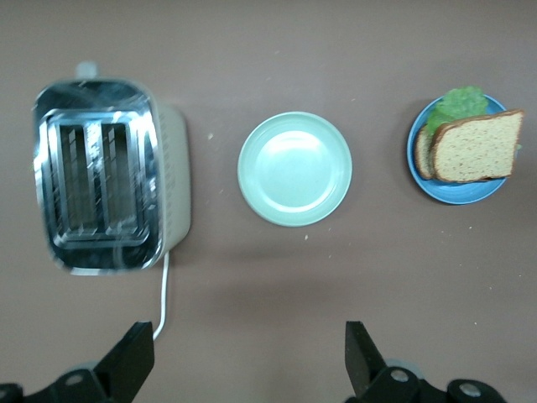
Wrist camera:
gripper has to go right for the toaster seen at x=112, y=168?
Answer: No.
gripper has to go right for the blue plate seen at x=295, y=163?
Answer: Yes.
Compute the depth of the toaster seen at x=112, y=168 in camera coordinates.
Answer: ~42.2 centimetres.
how far till the fingertips are even with the blue plate seen at x=295, y=163
Answer: ~42.9 centimetres.
Vertically, in the gripper's view, how far is the blue plate seen at x=295, y=163 from the jaws' center line?
Answer: 10.0 centimetres up.
